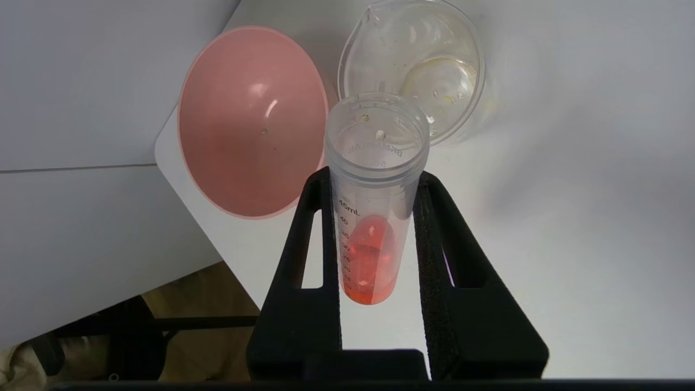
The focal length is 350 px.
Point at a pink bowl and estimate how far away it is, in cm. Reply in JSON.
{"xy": [254, 99], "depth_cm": 33.5}
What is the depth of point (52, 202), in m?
0.38
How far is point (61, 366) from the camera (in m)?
0.78
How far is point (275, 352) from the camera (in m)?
0.07
